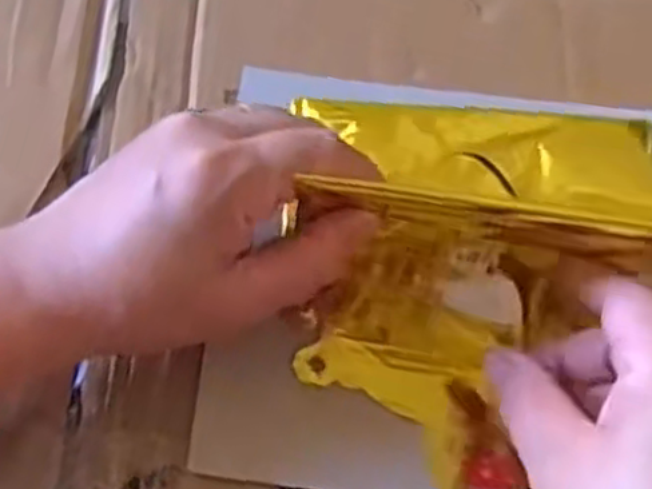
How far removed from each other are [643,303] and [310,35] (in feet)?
0.595

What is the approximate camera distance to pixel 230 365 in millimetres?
333

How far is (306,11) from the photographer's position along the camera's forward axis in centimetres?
39.4

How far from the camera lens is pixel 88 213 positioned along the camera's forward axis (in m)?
0.281

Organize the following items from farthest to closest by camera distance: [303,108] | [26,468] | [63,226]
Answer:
[303,108], [26,468], [63,226]

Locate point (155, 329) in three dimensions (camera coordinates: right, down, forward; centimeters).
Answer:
(-5.2, 2.6, 27.4)

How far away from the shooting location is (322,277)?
0.301 meters

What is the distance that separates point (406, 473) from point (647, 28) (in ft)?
0.710

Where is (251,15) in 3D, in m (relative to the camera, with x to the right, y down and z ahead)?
(-0.032, -0.100, 0.389)

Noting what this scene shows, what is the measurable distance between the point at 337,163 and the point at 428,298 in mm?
82

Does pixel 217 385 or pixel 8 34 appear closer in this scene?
pixel 217 385

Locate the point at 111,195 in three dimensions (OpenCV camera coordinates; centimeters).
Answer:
(-6.8, -1.5, 28.0)

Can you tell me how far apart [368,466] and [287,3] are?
197 mm

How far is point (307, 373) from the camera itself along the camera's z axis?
1.104 feet

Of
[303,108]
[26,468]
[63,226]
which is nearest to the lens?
[63,226]

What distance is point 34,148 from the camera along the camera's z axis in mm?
356

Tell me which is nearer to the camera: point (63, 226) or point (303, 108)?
point (63, 226)

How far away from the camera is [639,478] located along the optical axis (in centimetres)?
25.2

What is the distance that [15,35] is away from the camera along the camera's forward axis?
373mm

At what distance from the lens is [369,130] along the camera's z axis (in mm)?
362

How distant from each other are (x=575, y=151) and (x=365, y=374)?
0.121m

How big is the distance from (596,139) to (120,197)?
0.197 metres
